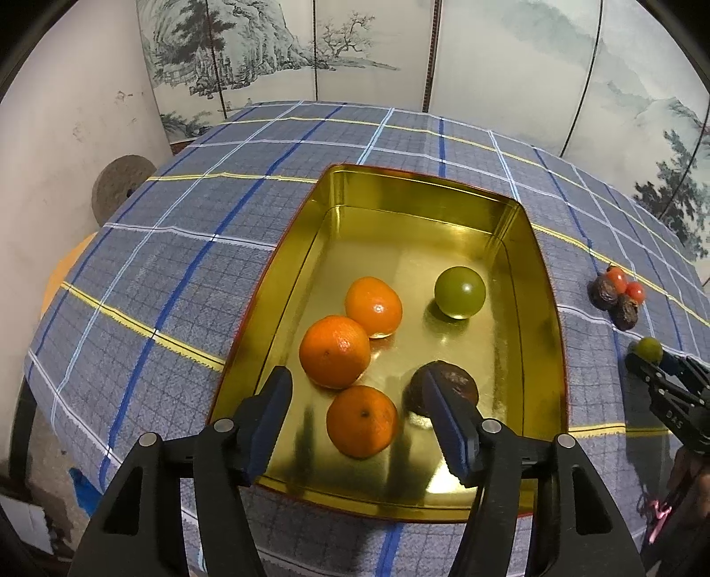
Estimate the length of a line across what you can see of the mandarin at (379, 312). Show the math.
Physical size ≈ 3.9 cm
Edge pixels: (352, 284), (396, 329)
Size in pixels = √((396 − 352)² + (329 − 284)²) = 63 px
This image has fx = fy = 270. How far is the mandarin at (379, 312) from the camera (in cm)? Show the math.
Depth = focal length × physical size ÷ size in pixels = 270 × 3.9 ÷ 63 = 16.7 cm
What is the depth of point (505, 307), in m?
0.195
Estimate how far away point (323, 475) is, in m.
0.129
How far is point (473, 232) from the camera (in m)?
0.239
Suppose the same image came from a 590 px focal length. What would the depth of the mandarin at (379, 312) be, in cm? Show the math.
Depth = focal length × physical size ÷ size in pixels = 590 × 3.9 ÷ 63 = 36.5 cm
